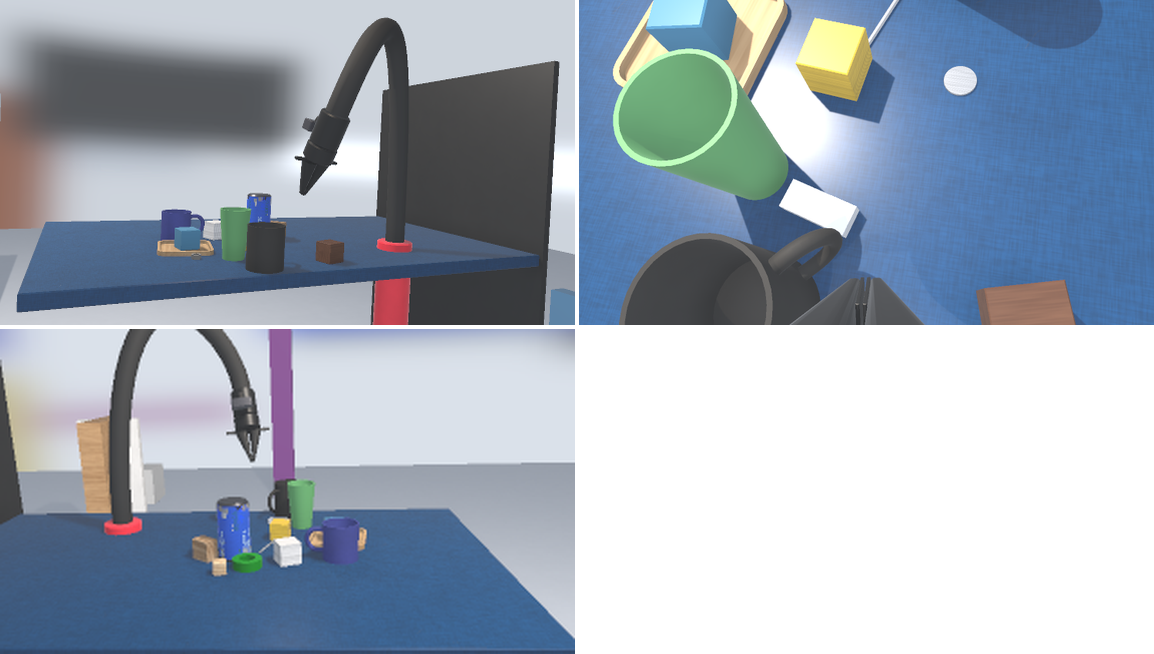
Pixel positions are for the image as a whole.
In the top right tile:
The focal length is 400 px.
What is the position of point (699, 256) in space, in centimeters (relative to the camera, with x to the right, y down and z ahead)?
(-9.7, 5.5, 23.7)

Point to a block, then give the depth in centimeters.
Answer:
(819, 207), 28.5 centimeters

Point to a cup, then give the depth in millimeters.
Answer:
[690,117], 265 millimeters

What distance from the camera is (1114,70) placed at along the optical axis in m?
0.300

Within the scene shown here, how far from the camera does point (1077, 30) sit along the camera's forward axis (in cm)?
31.6

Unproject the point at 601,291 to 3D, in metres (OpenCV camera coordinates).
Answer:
(-0.195, 0.095, 0.302)

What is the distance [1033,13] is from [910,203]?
0.613 ft

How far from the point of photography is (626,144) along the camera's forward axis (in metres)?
0.211

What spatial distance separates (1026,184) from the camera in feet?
0.922

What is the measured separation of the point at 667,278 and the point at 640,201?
12.3 centimetres

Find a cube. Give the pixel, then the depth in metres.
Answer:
(1028, 320), 0.213 metres

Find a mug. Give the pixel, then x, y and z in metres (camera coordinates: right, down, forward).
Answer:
(720,294), at (-0.102, 0.093, 0.284)

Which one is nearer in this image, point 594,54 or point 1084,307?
point 1084,307

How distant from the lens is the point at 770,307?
0.191m

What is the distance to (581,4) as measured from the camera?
404 millimetres

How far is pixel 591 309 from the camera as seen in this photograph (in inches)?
11.75

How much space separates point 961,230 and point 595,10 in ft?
1.303

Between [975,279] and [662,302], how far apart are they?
0.624 ft

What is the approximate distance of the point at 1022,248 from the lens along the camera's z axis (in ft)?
0.878

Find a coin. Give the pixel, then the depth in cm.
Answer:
(960, 81), 31.4 cm
